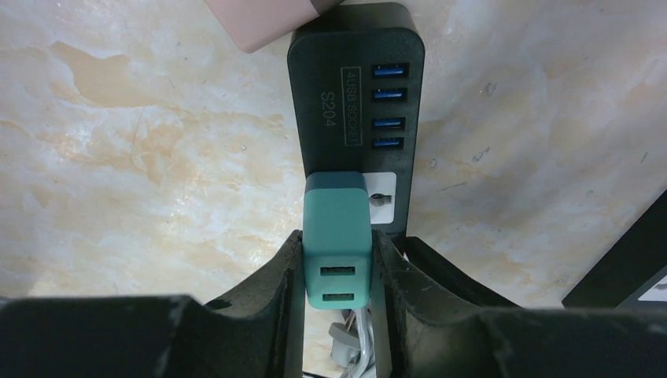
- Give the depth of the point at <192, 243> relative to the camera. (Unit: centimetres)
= 23.0
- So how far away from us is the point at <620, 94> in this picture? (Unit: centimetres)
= 15.9
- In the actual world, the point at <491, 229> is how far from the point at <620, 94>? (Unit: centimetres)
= 10.1
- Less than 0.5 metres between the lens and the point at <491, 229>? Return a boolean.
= true
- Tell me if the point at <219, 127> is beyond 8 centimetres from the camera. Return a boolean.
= true
